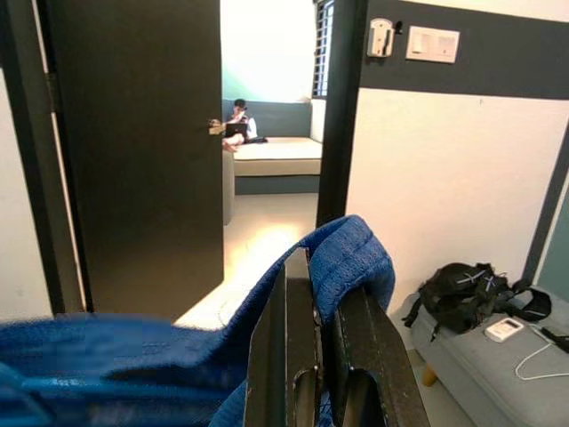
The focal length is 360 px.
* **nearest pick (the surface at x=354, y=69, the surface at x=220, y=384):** The surface at x=220, y=384
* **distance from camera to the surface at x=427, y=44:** 0.93 metres
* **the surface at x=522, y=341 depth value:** 0.90 metres
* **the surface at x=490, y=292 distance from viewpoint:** 0.97 metres
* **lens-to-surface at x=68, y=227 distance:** 0.93 metres
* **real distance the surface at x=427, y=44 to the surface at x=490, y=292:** 0.69 metres
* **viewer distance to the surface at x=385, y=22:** 0.89 metres
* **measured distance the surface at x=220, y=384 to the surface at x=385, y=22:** 0.98 metres
